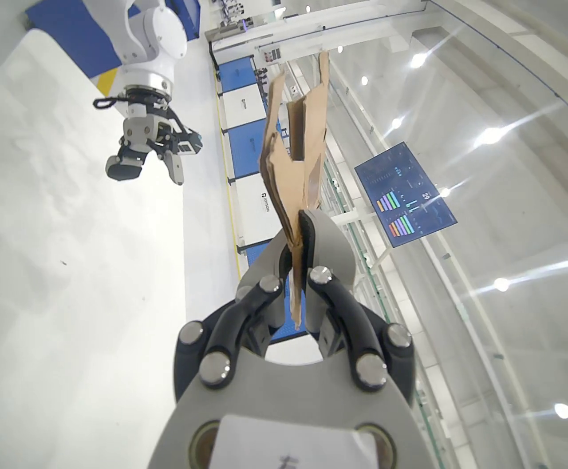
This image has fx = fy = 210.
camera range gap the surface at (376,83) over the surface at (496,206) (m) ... 1.4
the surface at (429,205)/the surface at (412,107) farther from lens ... surface at (412,107)
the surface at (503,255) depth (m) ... 3.2
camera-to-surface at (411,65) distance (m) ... 3.8
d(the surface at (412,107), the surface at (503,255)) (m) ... 3.0
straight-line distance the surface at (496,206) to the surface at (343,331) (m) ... 4.3
